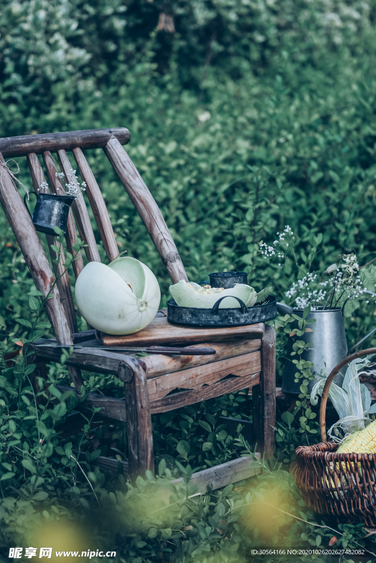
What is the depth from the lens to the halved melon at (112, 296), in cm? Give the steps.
Edges: (75, 295), (160, 295)
True span parallel to the image plane ≈ 18.5 cm
Apparent span = 160 − 75 = 85 px
Focal length ≈ 1560 px
Depth = focal length × true span ÷ apparent span = 1560 × 18.5 ÷ 85 = 339.5 cm
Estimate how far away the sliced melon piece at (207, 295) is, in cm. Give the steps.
Edges: (170, 291), (257, 297)
True span parallel to the image plane ≈ 19.3 cm
Apparent span = √((257 − 170)² + (297 − 291)²) = 87 px
Depth = focal length × true span ÷ apparent span = 1560 × 19.3 ÷ 87 = 346.1 cm
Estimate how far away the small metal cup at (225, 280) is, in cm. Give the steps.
Edges: (209, 281), (247, 278)
True span parallel to the image plane ≈ 8.6 cm
Apparent span = √((247 − 209)² + (281 − 278)²) = 38 px
Depth = focal length × true span ÷ apparent span = 1560 × 8.6 ÷ 38 = 353.1 cm
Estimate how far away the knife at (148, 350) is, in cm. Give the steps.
Edges: (94, 348), (216, 352)
True span parallel to the image plane ≈ 26.0 cm
Apparent span = √((216 − 94)² + (352 − 348)²) = 122 px
Depth = focal length × true span ÷ apparent span = 1560 × 26.0 ÷ 122 = 332.5 cm
